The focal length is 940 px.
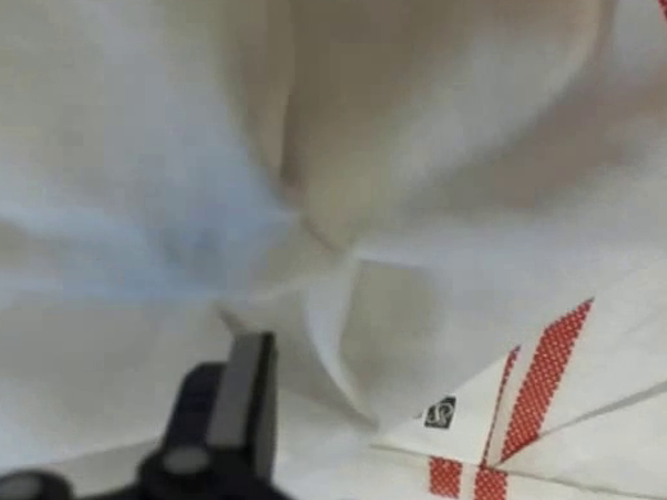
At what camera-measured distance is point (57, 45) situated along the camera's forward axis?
0.557 ft

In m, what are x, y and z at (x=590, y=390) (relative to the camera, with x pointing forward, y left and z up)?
(0.277, -0.076, -0.042)

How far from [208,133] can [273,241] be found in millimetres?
24

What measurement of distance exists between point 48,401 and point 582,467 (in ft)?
0.532

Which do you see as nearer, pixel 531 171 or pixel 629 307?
pixel 531 171

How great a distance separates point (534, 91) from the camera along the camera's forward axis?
0.193 metres

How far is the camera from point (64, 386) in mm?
189

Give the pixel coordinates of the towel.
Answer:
(68, 81)

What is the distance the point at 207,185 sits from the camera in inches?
6.97

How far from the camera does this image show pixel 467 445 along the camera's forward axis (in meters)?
0.277

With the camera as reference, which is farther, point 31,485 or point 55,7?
point 55,7

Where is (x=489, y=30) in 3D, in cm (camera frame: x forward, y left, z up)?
(18.9, -3.1, 4.4)

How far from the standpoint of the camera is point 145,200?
0.177 meters

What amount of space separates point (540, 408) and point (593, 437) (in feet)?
0.060

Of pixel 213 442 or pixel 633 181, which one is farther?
pixel 633 181

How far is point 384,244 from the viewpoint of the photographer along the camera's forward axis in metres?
0.192

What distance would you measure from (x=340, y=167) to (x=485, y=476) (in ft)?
0.430

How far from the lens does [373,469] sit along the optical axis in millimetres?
274
